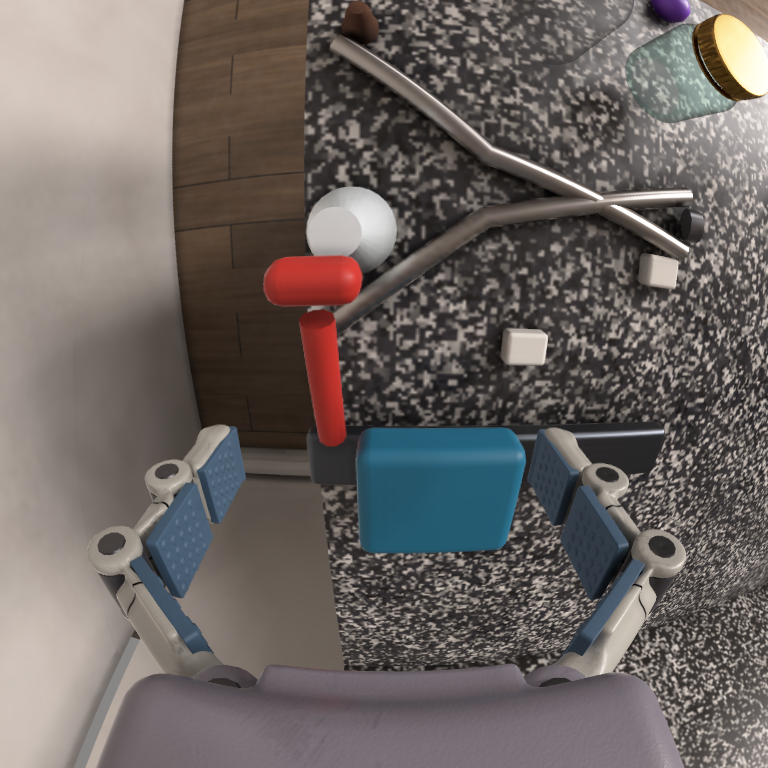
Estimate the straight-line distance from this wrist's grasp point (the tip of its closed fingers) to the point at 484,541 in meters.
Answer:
0.116

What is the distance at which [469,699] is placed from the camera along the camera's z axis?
0.130ft

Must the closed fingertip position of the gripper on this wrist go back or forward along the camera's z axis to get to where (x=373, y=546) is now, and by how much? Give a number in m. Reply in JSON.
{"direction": "forward", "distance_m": 0.077}

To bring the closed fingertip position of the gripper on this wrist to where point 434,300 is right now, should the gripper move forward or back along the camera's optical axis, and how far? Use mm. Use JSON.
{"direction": "forward", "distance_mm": 106}

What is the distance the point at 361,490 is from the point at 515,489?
8.2 cm

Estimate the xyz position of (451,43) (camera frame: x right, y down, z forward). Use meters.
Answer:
(0.041, -0.209, 0.178)

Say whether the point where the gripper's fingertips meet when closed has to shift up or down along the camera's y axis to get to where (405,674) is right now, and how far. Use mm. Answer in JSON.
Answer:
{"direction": "down", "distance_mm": 16}

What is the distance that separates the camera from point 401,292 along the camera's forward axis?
0.242 metres

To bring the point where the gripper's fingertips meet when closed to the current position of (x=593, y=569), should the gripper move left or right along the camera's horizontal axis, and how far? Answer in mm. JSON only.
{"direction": "right", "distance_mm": 55}

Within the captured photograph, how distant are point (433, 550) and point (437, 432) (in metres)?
0.072

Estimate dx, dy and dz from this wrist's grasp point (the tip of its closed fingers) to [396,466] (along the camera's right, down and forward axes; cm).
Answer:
(0.5, 1.6, 5.5)

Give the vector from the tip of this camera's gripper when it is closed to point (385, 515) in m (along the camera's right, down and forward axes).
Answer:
(0.000, 0.045, 0.068)

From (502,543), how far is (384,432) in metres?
0.099

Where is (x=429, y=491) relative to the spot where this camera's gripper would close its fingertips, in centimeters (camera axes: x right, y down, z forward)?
(2.2, 3.0, 6.1)

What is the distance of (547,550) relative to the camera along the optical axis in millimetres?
331

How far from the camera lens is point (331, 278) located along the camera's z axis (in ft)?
0.476

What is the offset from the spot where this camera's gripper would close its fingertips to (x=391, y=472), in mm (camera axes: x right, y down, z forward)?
(3, 19, 56)

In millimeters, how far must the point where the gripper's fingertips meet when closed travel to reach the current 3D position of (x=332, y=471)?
122

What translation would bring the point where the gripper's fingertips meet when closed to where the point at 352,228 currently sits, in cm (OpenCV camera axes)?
(-1.4, -8.8, 1.4)

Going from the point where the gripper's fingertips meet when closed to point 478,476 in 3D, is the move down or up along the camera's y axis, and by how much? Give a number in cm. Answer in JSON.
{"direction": "down", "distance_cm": 2.2}
